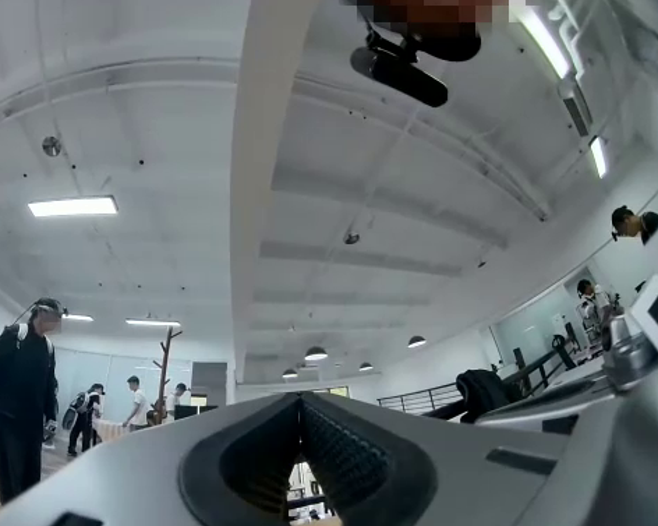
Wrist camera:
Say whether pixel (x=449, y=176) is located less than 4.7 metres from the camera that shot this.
yes
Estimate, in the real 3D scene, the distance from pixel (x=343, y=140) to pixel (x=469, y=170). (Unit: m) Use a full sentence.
The Euclidean distance from pixel (x=343, y=140) to pixel (x=469, y=170) measures 2.167 metres.
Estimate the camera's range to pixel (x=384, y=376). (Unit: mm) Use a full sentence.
The range from the camera to pixel (x=384, y=376) is 7807 millimetres.
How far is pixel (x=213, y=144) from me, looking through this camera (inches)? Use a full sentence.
Pixel (x=213, y=144) is at a depth of 87.0 inches.
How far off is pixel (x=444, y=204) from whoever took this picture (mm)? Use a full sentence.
The camera sees pixel (x=444, y=204) at a depth of 3675 millimetres.
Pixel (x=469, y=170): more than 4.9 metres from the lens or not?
no
